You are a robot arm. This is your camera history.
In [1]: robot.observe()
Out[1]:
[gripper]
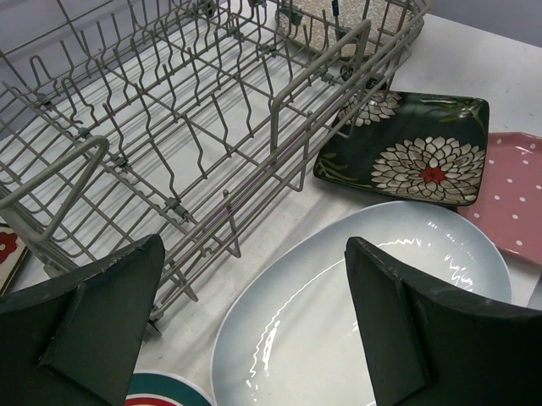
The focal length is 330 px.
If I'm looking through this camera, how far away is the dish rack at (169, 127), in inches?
I'd estimate 19.6 inches.

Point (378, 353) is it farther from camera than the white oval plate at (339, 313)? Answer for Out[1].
Nope.

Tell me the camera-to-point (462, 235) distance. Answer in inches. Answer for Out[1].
That's 14.2 inches.

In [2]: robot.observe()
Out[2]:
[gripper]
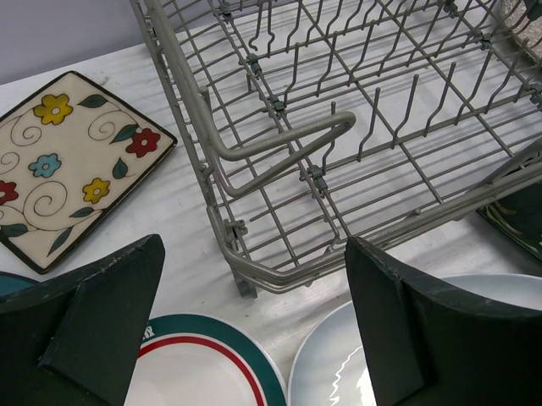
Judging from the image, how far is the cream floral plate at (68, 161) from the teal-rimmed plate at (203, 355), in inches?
11.2 inches or so.

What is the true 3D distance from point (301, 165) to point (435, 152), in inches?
7.1 inches

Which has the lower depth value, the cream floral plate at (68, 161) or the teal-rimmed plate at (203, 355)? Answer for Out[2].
That's the teal-rimmed plate.

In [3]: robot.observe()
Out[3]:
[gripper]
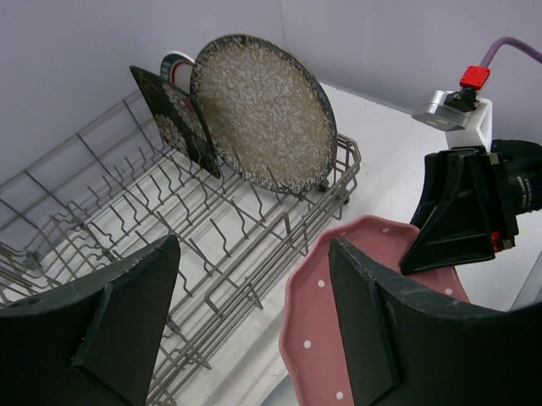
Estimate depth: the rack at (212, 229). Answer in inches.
That's 24.6 inches.

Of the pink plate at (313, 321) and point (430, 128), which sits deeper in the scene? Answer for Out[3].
Point (430, 128) is further.

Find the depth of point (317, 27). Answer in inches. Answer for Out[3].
Somewhere near 31.2 inches.

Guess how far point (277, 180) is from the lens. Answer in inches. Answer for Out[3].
23.9 inches.

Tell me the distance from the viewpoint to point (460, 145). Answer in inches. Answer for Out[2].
The depth is 16.3 inches.

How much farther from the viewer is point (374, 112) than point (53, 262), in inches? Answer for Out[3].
4.5 inches, approximately.

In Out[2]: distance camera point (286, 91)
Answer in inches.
I'd say 16.5 inches.

